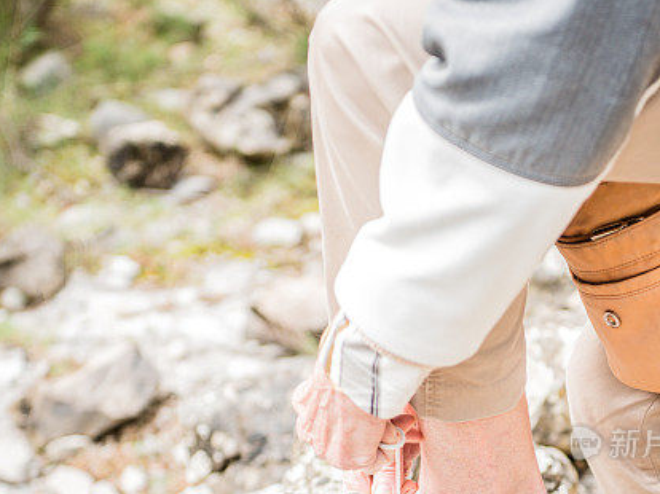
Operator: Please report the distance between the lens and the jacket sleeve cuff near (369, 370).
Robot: Approximately 101 centimeters.
